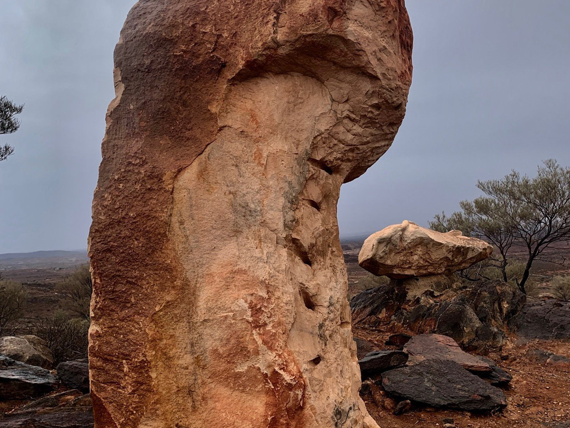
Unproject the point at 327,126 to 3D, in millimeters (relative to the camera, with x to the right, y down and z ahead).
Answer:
(261, -533, 2598)

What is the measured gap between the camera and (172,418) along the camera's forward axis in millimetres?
2084

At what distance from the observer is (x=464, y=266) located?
353 inches

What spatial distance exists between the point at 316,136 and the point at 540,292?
1651 centimetres

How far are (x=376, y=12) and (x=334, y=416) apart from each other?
2.27 meters

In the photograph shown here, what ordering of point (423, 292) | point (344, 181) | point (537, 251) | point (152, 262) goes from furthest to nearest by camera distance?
point (537, 251)
point (423, 292)
point (344, 181)
point (152, 262)

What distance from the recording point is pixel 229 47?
2.29 m

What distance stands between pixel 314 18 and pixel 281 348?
67.1 inches

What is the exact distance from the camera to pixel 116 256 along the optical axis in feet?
7.08

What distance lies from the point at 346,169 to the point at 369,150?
203mm

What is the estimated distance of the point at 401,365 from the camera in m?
5.45

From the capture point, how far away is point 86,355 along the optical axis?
19.4ft

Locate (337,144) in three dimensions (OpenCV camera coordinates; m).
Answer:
(0.34, -0.44, 2.72)

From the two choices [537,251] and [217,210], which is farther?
[537,251]

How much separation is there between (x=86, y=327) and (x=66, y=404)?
5500 millimetres

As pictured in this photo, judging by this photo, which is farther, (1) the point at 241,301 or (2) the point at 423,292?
(2) the point at 423,292

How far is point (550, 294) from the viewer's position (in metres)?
15.4

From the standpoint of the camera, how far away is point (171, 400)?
2.08 meters

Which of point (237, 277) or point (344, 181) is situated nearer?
point (237, 277)

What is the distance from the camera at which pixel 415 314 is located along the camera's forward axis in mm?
8134

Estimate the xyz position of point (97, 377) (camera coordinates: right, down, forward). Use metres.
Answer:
(-0.96, 0.84, 2.18)

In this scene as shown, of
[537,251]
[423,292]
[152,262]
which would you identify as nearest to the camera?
[152,262]

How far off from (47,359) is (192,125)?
15.3 ft
